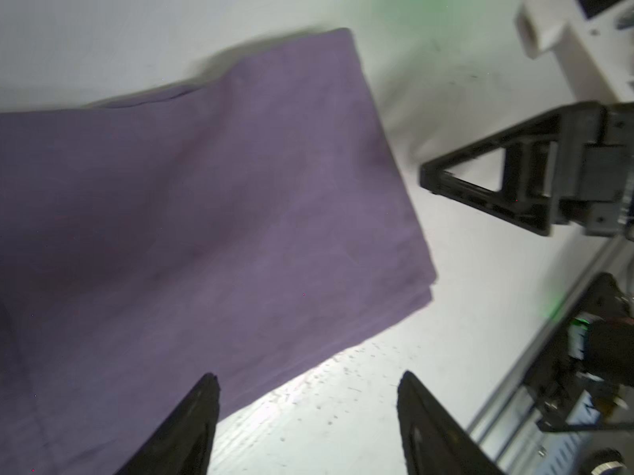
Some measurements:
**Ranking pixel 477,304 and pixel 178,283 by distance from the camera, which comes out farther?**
Measured from the camera, the farther of pixel 477,304 and pixel 178,283 is pixel 477,304.

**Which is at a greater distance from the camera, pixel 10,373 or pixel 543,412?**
Comparing pixel 543,412 and pixel 10,373, the more distant object is pixel 543,412.

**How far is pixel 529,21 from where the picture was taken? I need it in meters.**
The camera depth at pixel 529,21 is 0.178 m.

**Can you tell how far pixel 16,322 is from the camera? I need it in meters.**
In camera coordinates, pixel 16,322 has a depth of 0.152 m.

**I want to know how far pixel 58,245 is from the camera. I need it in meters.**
In camera coordinates, pixel 58,245 has a depth of 0.161 m.

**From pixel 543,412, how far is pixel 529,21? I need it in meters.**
Pixel 529,21 lies at a distance from pixel 543,412 of about 0.367 m.

